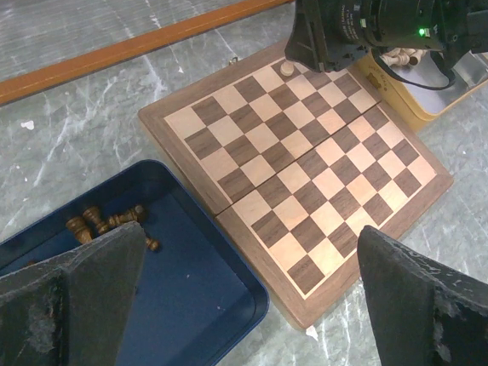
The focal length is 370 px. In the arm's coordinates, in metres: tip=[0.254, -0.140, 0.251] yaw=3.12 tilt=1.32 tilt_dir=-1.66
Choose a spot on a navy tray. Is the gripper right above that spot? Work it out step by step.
Navy tray: pixel (186, 304)
Going straight down, the gripper lands at: (191, 301)
Gap right in the image ≈ -0.005 m
Gap up in the image ≈ -0.003 m
Image right, in the arm's axes = (cos(yaw), sin(yaw)) = (cos(3.12), sin(3.12)) = (-1.000, 0.022)
Image up, in the arm's axes = (-sin(yaw), cos(yaw)) = (-0.022, -1.000)
Move = gap right × image right + gap up × image up = -0.005 × (-1.000, 0.022) + (-0.003) × (-0.022, -1.000) = (0.005, 0.003) m
Goal = tip + move = (0.254, -0.140) + (0.005, 0.003) = (0.259, -0.137) m
Distance to move = √(0.005² + 0.003²) = 0.006 m
Lined up (within 0.02 m)? 0.006 < 0.02, so yes
